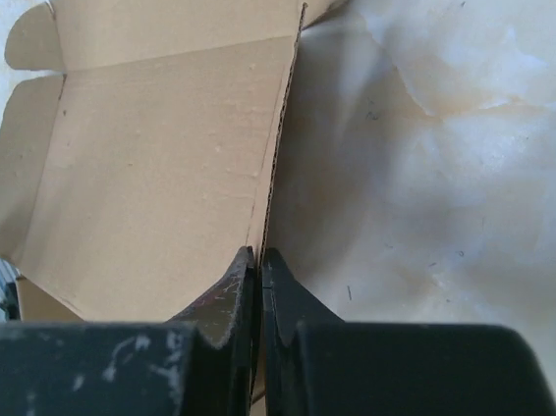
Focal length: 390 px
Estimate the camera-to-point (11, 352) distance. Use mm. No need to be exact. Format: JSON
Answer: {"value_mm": 32}
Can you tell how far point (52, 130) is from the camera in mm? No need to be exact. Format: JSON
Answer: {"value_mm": 303}
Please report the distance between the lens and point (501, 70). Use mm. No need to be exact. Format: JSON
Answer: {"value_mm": 130}
